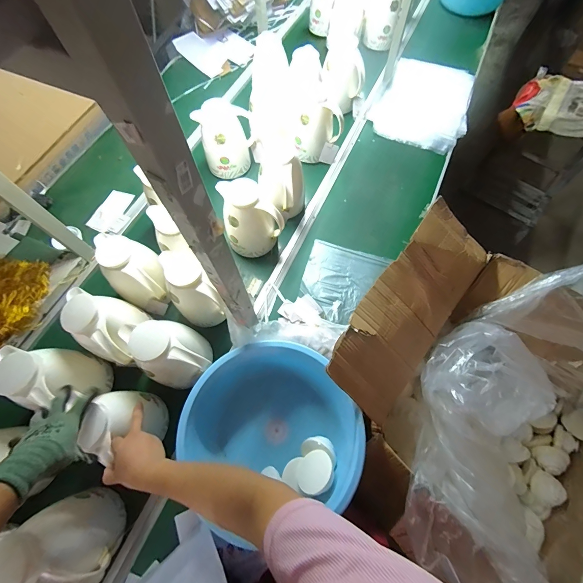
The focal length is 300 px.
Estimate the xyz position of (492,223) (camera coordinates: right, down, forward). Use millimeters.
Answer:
(1081, -368, 1588)

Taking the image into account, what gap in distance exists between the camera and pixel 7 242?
3.123ft

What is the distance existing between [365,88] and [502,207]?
0.944 m

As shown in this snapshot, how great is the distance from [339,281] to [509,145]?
1.310 m

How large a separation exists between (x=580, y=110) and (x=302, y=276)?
147.5 centimetres

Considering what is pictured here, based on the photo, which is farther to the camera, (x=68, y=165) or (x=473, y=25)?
(x=473, y=25)

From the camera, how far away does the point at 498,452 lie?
0.614 m

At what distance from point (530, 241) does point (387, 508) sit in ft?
5.836

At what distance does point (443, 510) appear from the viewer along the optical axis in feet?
1.932

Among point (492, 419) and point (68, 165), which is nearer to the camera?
point (492, 419)

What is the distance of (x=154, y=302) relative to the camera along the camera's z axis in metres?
0.795

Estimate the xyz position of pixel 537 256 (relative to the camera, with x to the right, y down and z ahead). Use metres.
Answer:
(1.438, -0.206, 1.725)

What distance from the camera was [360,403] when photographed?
60.3 cm

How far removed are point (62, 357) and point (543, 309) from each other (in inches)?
46.18

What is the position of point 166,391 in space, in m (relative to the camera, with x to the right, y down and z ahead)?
(-0.362, 0.291, 0.856)

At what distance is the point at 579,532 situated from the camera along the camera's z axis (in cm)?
70.7

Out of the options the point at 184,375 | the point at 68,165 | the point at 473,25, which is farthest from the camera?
the point at 473,25

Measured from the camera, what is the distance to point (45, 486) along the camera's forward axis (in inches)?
26.63

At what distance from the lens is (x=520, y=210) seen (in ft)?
5.064

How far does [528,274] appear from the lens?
776mm

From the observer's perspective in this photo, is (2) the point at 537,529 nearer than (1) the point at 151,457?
No

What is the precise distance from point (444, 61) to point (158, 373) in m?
2.164

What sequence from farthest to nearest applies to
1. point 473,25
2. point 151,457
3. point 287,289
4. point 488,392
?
point 473,25 > point 287,289 > point 488,392 > point 151,457
